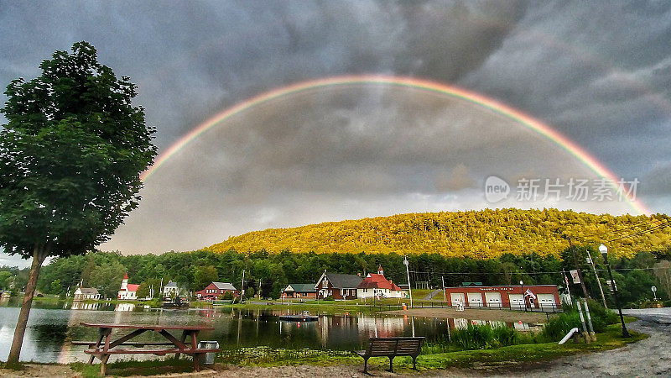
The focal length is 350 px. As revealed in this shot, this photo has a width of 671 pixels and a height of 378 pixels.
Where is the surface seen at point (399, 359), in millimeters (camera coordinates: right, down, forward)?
(2153, 5728, 11797)

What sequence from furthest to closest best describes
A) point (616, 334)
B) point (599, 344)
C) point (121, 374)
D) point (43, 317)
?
point (43, 317)
point (616, 334)
point (599, 344)
point (121, 374)

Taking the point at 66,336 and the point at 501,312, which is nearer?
the point at 66,336

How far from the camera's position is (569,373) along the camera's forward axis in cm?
945

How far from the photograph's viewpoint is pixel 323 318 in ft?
155

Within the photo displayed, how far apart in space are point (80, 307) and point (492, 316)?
8345 centimetres

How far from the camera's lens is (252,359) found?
13586 millimetres

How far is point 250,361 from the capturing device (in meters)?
13.0

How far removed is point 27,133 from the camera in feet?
33.7

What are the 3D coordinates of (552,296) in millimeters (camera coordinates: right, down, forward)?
(35716, 17616, 57906)

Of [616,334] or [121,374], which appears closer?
[121,374]

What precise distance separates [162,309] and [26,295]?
241 ft

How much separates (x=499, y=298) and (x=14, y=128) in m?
65.0

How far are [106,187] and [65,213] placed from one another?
54.9 inches

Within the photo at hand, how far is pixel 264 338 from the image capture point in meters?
24.2

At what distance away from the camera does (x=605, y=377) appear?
28.8 feet

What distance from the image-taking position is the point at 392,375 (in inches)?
372

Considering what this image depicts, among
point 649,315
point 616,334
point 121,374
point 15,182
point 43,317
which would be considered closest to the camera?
point 121,374

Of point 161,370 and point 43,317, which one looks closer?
point 161,370

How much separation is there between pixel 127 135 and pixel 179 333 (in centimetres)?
2005

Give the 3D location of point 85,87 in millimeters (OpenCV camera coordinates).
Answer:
(-8369, -3378, 11750)

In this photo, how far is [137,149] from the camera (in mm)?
12078

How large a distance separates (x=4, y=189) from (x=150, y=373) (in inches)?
266
